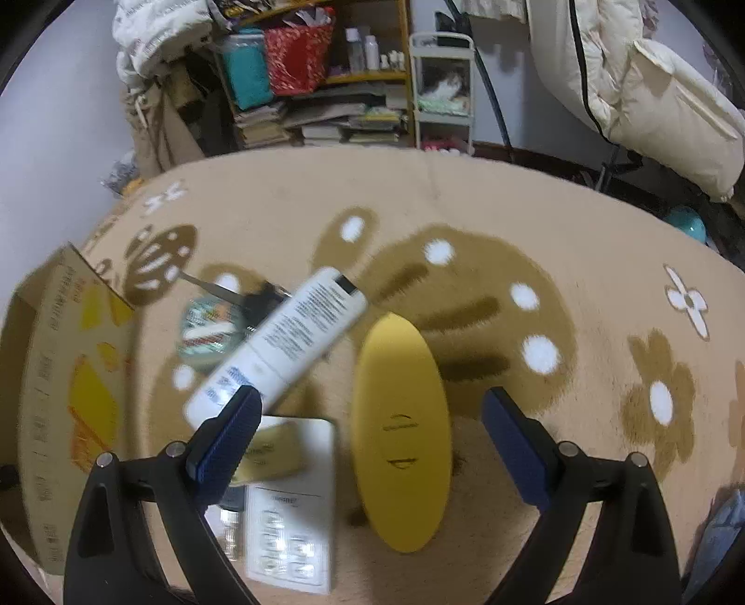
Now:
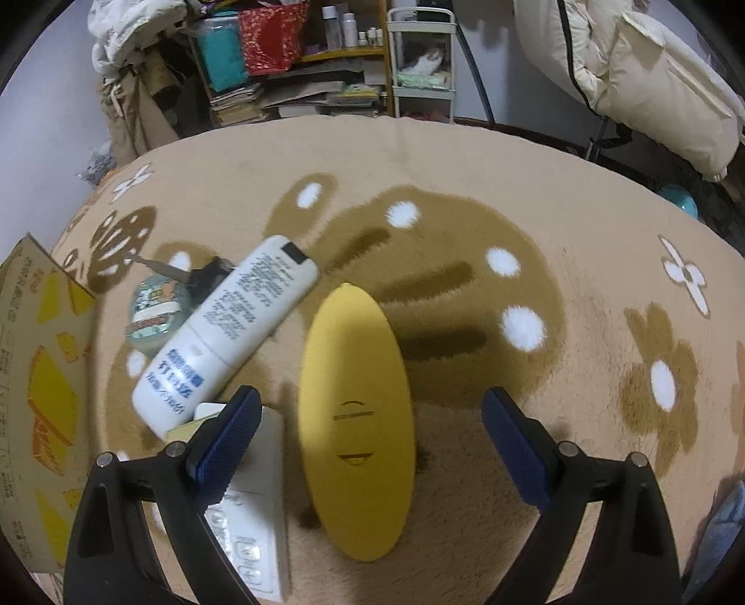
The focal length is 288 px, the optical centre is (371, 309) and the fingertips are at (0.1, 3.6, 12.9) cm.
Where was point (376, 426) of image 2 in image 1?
[420, 436]
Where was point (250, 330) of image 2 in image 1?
[308, 352]
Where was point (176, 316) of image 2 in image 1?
[233, 337]
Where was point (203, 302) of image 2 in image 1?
[261, 325]
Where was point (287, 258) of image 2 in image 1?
[340, 290]
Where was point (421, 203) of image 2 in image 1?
[454, 241]
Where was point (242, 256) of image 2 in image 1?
[294, 284]
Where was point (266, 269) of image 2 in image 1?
[321, 298]
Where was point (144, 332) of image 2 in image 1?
[198, 349]
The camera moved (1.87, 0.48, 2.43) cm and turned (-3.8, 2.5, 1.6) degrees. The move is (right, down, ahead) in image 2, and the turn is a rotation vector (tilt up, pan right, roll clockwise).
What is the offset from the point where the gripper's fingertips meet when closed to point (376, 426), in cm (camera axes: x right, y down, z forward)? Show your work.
Same point in image 1: (420, 436)
Lens distortion: too large to triangulate
Estimated depth ≈ 11.9 cm
Right of the camera ≈ 0.2 cm
Down from the camera ≈ 5.2 cm
Offset = (right, down, depth) − fingertips = (0.2, 5.2, 11.9) − (0.1, 3.6, 12.9) = (0.1, 1.6, -1.0) cm
Between the fingers? maybe
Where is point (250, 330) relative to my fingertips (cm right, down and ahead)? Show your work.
Same point in image 1: (308, 352)
Lens distortion: too large to triangulate
Estimated depth ≈ 13.8 cm
Right of the camera ≈ -6.2 cm
Down from the camera ≈ 1.1 cm
Offset = (right, down, depth) − fingertips = (-6.2, 1.1, 13.8) − (0.1, 3.6, 12.9) = (-6.3, -2.5, 0.9) cm
Between the fingers? no
